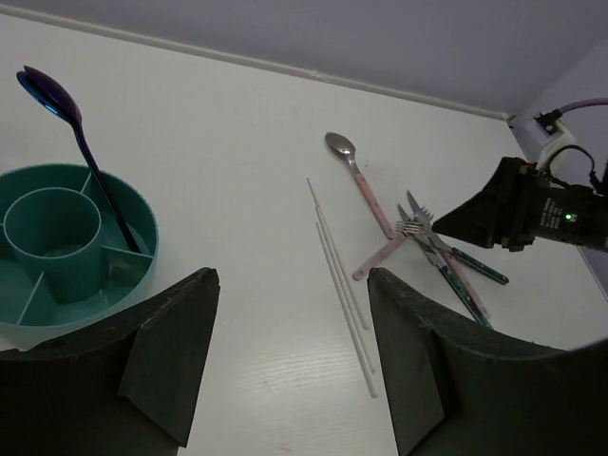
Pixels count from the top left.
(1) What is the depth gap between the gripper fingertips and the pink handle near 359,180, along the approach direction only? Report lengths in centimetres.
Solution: Around 34.4 cm forward.
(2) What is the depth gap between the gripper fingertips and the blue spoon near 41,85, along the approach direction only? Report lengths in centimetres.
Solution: Around 19.3 cm forward.
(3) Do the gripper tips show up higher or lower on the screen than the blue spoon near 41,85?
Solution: In the image, the gripper tips appear lower than the blue spoon near 41,85.
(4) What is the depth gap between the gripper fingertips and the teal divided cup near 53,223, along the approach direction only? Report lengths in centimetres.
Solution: Around 11.1 cm forward.
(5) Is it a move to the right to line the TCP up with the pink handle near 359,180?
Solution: Yep
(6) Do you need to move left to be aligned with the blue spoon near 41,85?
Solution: Yep
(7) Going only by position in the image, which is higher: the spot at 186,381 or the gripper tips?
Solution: In the image, the gripper tips appear higher than the spot at 186,381.
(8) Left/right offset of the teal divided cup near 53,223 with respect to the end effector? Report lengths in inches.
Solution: It's 7.8 in left.
